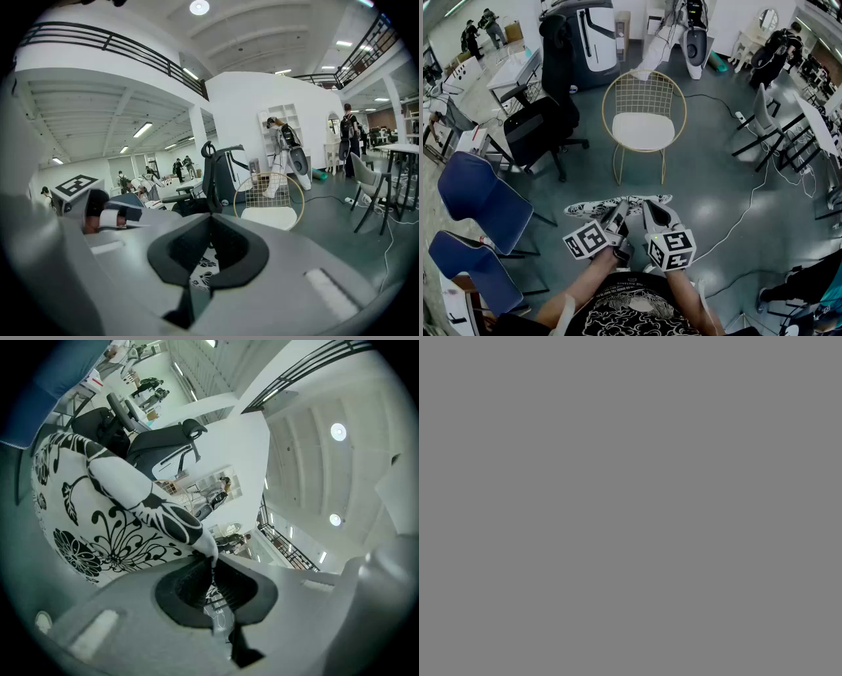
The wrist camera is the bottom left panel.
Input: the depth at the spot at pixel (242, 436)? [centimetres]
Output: 243.8 centimetres
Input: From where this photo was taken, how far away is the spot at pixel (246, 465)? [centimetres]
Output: 272.6 centimetres
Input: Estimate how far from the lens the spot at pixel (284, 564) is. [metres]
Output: 3.103 metres
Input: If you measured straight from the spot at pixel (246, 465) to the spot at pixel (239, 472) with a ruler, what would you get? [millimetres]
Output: 293 millimetres
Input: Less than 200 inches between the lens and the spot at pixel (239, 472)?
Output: Yes
